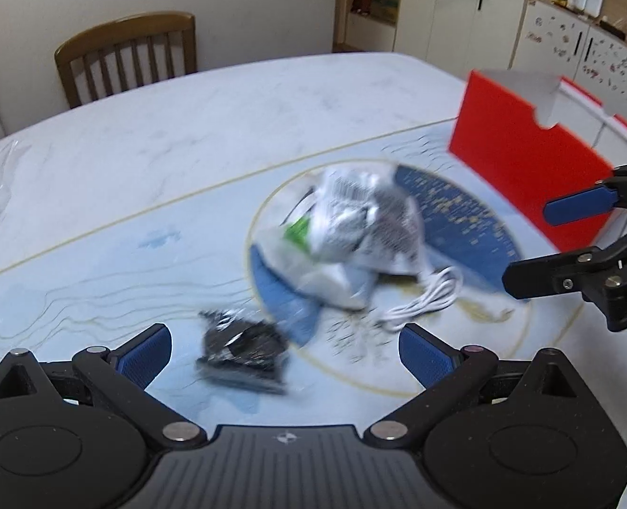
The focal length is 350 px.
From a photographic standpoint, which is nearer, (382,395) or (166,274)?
(382,395)

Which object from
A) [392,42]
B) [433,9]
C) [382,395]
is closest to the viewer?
[382,395]

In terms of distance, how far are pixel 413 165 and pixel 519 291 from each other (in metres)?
0.240

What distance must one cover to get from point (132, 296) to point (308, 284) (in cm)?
12.8

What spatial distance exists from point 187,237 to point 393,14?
278.3 cm

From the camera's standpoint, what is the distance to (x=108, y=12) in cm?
74.1

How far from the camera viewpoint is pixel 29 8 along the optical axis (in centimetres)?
57.0

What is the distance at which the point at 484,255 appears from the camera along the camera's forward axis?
11.39 inches

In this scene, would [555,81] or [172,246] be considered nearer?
[172,246]

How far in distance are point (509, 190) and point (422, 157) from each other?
4.23 inches

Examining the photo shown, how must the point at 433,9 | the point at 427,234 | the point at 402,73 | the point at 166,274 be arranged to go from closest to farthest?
the point at 166,274, the point at 427,234, the point at 402,73, the point at 433,9

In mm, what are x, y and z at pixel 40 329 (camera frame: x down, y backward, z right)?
(59, -202, -201)

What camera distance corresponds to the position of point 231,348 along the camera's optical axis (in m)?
0.188

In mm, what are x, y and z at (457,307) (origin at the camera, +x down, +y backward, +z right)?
(40, -251, 109)

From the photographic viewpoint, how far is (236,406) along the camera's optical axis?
192 mm

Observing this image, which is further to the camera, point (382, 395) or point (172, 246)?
point (172, 246)

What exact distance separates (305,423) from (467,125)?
1.127ft

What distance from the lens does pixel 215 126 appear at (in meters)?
0.392

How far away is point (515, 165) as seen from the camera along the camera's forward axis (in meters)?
0.319

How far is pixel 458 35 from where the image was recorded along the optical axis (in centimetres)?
187.2

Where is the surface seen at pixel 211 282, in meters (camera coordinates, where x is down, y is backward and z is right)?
(0.021, -0.248, -0.074)

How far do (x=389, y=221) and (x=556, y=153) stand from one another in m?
0.197

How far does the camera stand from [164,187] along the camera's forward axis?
0.314m
